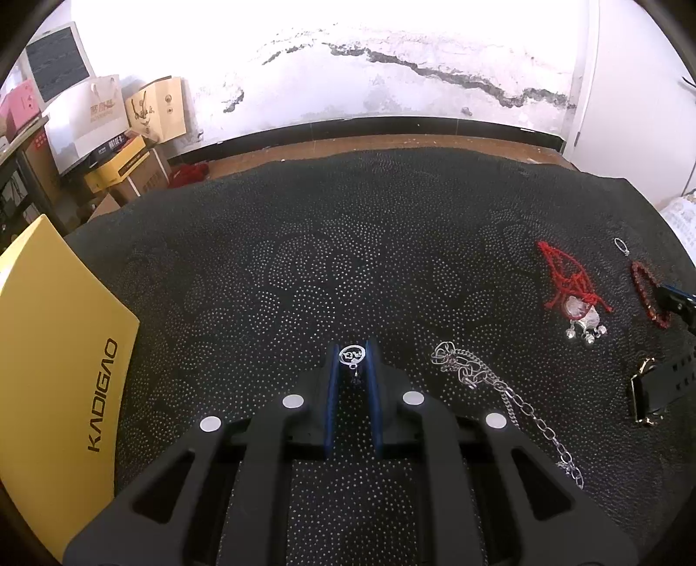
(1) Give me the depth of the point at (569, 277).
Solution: It's 14.4 cm away.
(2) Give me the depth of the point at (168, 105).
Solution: It's 86.5 cm away.
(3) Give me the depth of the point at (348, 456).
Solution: It's 10.1 cm away.
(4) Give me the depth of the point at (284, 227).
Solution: It's 19.2 cm away.
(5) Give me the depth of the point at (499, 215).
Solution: It's 18.6 cm away.
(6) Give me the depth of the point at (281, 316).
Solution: It's 14.7 cm away.
